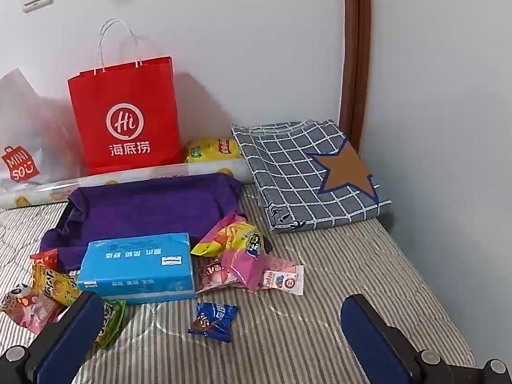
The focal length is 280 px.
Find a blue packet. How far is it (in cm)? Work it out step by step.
Position in the image: (214, 319)
Opposite edges: (195, 316), (231, 324)
Apparent size = √((231 − 195)² + (324 − 316)²) = 37 px
Real size ≈ 4.5 cm
Distance = focal length × real size ÷ apparent size = 280 × 4.5 ÷ 37 = 34.1 cm
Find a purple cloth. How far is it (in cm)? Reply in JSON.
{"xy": [189, 205], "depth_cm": 55.8}
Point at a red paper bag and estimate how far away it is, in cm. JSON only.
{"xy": [125, 111], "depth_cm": 55.3}
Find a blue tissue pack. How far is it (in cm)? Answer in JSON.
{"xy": [145, 269], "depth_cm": 34.7}
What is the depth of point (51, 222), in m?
0.534
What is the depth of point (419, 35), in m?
0.383
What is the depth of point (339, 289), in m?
0.376
